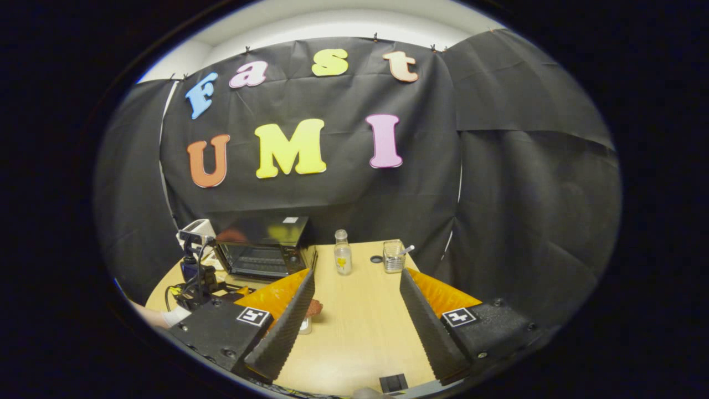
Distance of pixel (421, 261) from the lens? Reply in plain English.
The camera sees pixel (421, 261) at a depth of 38.0in.
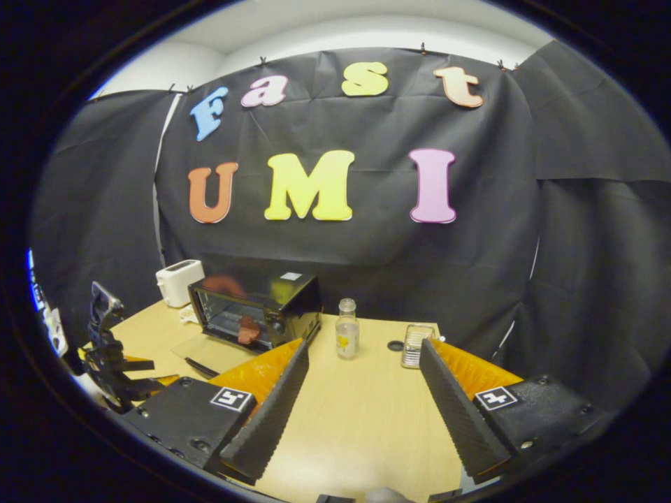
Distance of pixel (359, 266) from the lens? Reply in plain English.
The camera sees pixel (359, 266) at a depth of 30.8in.
